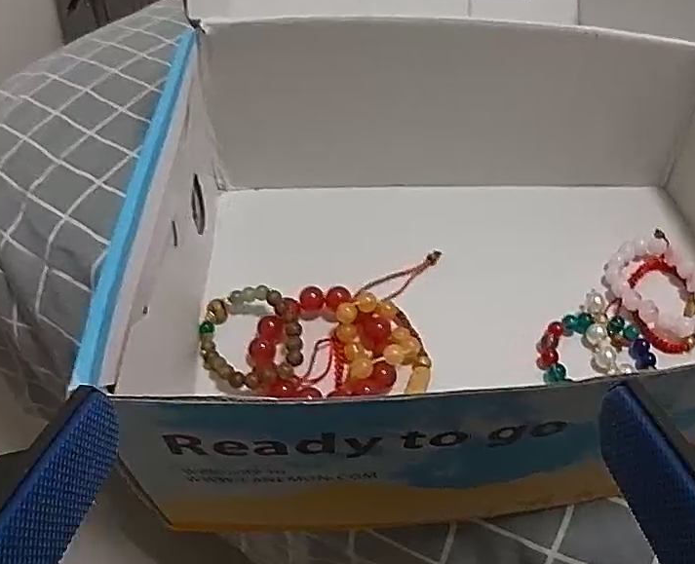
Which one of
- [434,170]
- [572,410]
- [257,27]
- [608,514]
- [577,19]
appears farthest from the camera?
[577,19]

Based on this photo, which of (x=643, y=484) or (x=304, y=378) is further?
(x=304, y=378)

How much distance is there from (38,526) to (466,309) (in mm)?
268

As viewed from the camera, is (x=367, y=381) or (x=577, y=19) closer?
(x=367, y=381)

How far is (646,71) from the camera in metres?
0.33

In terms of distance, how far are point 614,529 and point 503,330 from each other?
4.76 inches

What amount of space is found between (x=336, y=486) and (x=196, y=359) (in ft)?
0.39

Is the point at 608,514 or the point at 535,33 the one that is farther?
the point at 535,33

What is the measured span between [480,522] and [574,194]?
239mm

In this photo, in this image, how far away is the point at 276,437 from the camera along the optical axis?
16.8 centimetres

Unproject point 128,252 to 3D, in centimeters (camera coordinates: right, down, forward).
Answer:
(-7.3, -0.9, 19.0)

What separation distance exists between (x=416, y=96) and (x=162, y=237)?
0.18m

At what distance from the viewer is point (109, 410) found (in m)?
0.11

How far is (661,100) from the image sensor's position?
0.35m

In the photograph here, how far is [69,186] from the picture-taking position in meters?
0.39

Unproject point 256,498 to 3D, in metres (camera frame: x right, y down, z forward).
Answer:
(-0.033, 0.079, 0.207)

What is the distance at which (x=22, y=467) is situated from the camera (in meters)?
0.08

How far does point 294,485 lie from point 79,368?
0.08m

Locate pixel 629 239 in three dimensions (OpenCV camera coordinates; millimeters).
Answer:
(185, -26, 363)

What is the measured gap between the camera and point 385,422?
16.5cm

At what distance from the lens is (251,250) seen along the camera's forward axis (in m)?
0.35

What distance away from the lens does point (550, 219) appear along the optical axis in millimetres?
373

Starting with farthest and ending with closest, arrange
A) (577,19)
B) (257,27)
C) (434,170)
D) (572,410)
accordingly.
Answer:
(577,19) > (434,170) > (257,27) > (572,410)
